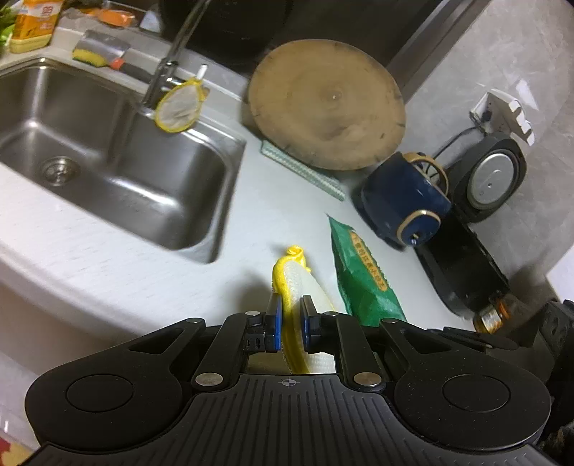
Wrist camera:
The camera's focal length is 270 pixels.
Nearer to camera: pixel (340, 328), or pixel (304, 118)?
pixel (340, 328)
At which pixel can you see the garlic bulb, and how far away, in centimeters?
not in view
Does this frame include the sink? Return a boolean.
true
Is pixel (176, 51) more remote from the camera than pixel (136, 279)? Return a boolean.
true
